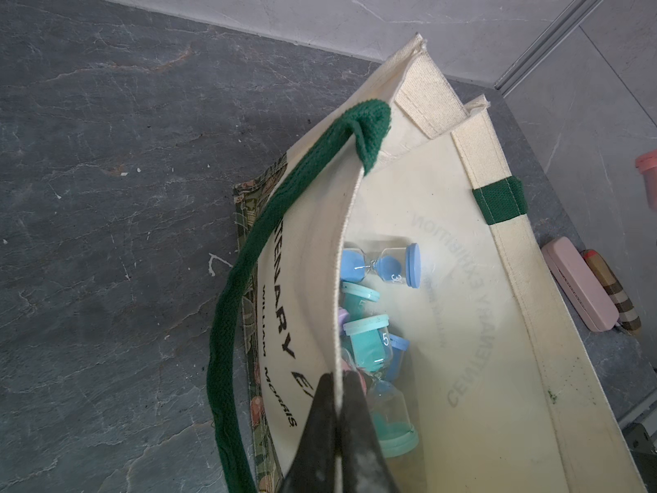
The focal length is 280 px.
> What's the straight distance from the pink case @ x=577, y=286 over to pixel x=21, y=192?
79.1 cm.
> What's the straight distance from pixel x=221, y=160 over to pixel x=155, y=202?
9.3 cm.
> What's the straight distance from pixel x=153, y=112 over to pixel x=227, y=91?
10.6 cm.
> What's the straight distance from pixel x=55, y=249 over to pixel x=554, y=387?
44.7 cm.
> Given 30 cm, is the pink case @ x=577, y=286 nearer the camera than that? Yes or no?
No.
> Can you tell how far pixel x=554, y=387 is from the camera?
20.9 cm.
